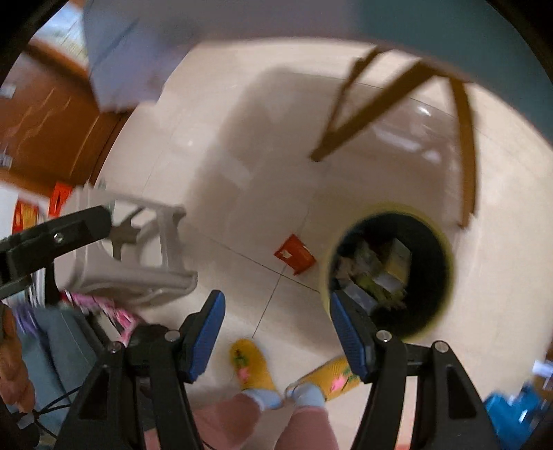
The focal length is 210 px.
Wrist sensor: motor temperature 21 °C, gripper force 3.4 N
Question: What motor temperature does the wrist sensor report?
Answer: The wrist sensor reports a motor temperature of 21 °C.

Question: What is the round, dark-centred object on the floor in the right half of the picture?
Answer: It looks like an open bin or bucket with some items inside.

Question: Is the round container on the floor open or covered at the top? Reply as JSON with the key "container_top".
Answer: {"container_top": "open"}

Question: Length of the straight line joining the point at (294, 254) and the spot at (220, 223) in cm? Digits only.
Answer: 27.4

Question: Please identify which of the spot at (220, 223) and the spot at (412, 260) is nearest the camera.
Answer: spot at (412, 260)

Question: Give me the range from the camera to the spot at (305, 215). Use cm. Digits only.
Answer: 60.3

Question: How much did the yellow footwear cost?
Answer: I can't tell the price of the yellow footwear from a photo.

Question: Can you tell me which is farther away, the point at (294, 254) or the spot at (370, 268)?
Answer: point at (294, 254)

